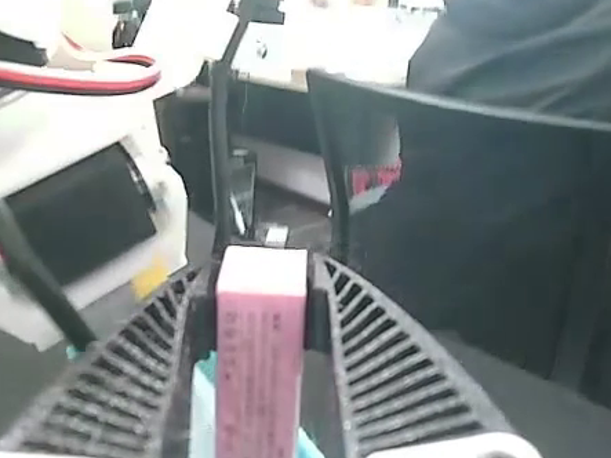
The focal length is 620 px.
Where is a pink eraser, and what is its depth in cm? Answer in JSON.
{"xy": [261, 282], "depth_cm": 12.2}
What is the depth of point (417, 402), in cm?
8.7
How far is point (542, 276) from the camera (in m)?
0.681
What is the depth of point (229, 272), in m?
0.124
